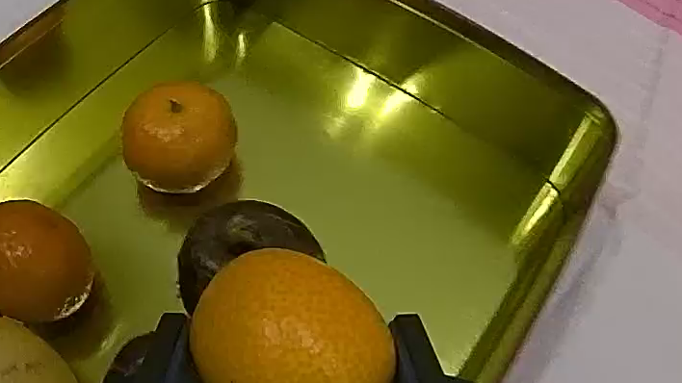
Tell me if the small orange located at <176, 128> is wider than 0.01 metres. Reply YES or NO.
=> YES.
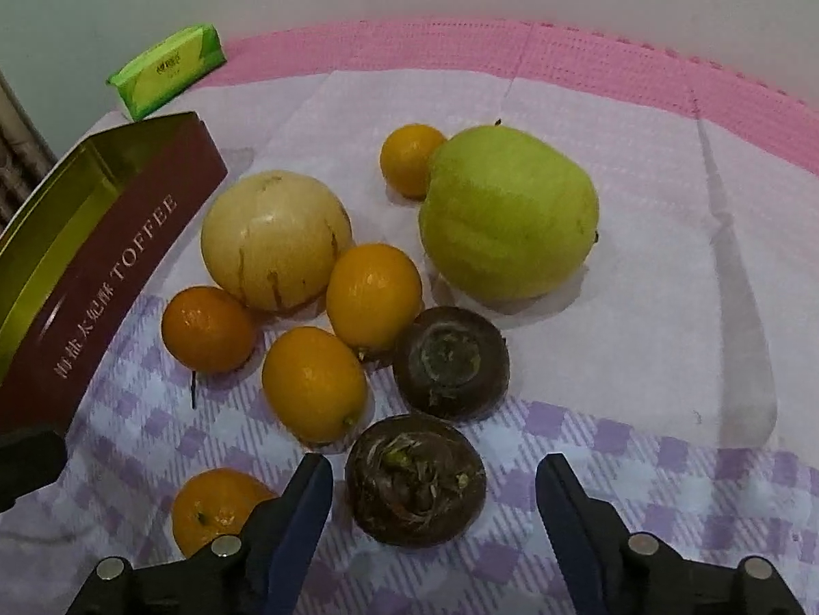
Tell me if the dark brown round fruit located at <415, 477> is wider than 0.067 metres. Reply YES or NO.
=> NO.
